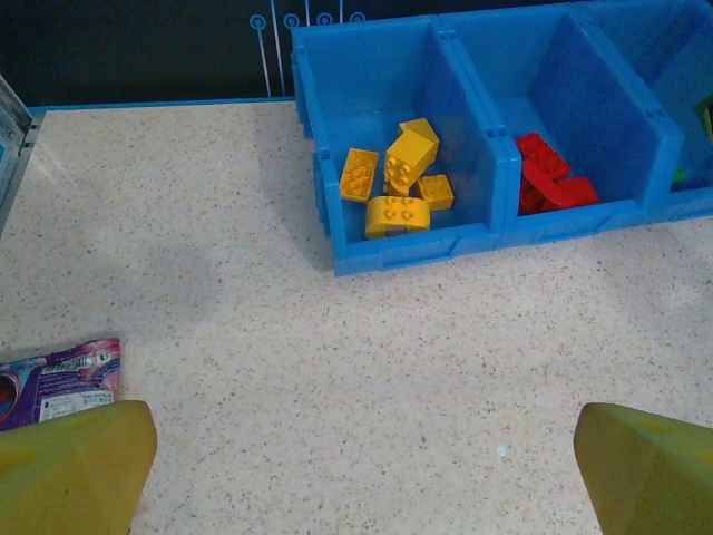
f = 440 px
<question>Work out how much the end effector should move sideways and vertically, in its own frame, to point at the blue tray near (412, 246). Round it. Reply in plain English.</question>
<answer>Shift 4 cm right and 8 cm down.</answer>
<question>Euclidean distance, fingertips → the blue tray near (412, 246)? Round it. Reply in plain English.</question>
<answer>Around 29 cm, I'd say.</answer>
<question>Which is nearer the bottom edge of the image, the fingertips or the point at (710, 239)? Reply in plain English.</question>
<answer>The fingertips are closer to the bottom edge than the point at (710, 239).</answer>
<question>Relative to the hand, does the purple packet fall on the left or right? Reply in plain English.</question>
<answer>Looks like left.</answer>
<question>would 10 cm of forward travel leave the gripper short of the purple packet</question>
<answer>yes</answer>
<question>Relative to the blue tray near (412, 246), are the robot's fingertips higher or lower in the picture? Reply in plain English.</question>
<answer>The robot's fingertips are lower in the picture.</answer>
